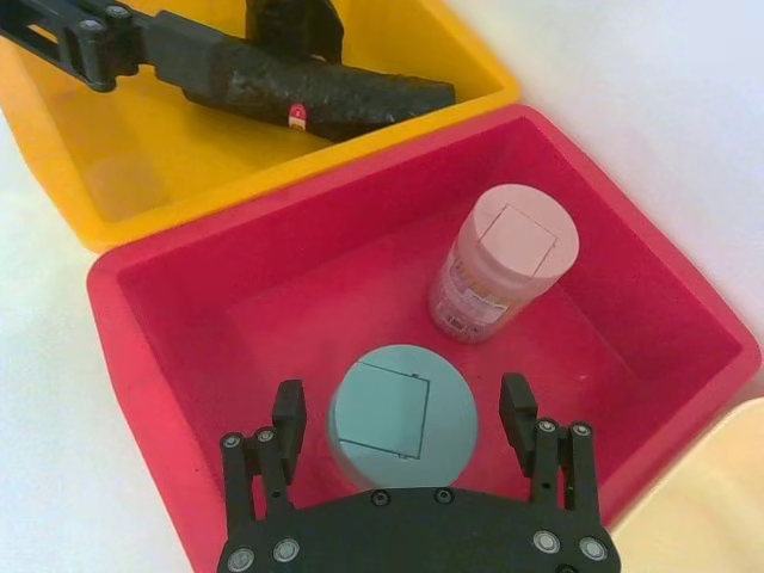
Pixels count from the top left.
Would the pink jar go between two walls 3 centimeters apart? no
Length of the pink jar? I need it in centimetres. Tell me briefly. The overall length of the pink jar works out to 8.6 centimeters.
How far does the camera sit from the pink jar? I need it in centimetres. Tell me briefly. The distance from the camera to the pink jar is 19.8 centimeters.
